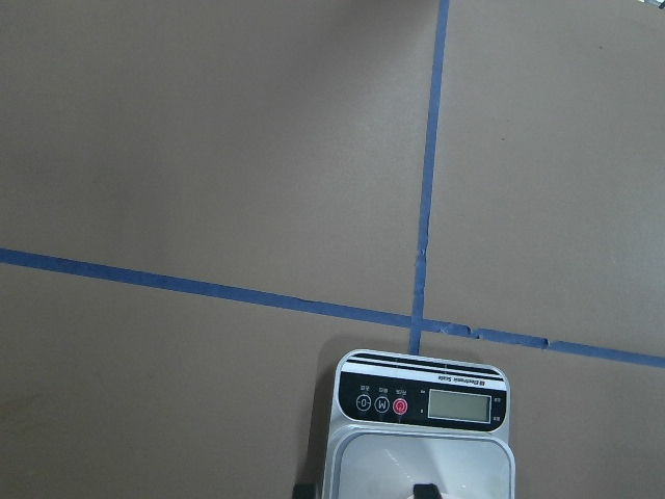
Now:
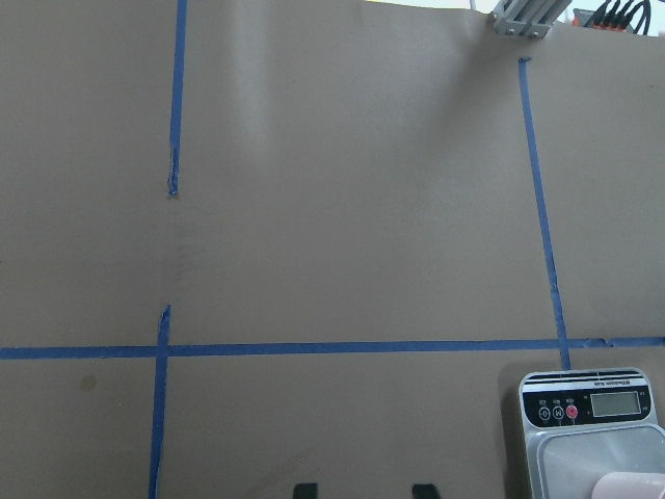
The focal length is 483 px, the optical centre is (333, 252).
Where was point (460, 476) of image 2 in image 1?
[238, 462]
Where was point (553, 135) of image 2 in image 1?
[466, 75]
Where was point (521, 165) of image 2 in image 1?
[416, 101]
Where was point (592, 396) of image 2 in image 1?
[432, 392]
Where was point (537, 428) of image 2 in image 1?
[349, 419]
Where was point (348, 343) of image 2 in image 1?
[128, 270]
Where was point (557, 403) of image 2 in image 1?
[383, 393]
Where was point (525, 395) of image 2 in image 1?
[343, 375]
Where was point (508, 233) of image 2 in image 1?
[379, 178]
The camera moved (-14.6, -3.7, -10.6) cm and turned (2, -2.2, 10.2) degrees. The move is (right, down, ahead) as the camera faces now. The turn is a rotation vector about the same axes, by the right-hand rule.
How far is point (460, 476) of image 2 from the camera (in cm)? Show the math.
In image 1: (238, 462)
Lens distortion: small
With the camera's turn undone = (238, 462) rotated by (-2, 2.2, -10.2) degrees = (296, 493)
Parallax in x = 296 − 460 = -164 px
Pixels from centre = 296 − 333 = -37 px
Depth = (focal length × move right − pixels from centre × move ahead) / parallax = (483 × (-14.6) − (-37) × (-10.6)) / (-164) = (-7051.8 − 392.2) / (-164) = -7444 / (-164) = 45.4 cm
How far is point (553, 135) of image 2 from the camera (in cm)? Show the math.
In image 1: (466, 75)
Lens distortion: small
With the camera's turn undone = (466, 75) rotated by (-2, 2.2, -10.2) degrees = (452, 70)
Parallax in x = 452 − 553 = -101 px
Pixels from centre = 452 − 333 = 119 px
Depth = (focal length × move right − pixels from centre × move ahead) / parallax = (483 × (-14.6) − 119 × (-10.6)) / (-101) = (-7051.8 − (-1261.4)) / (-101) = -5790.4 / (-101) = 57.3 cm
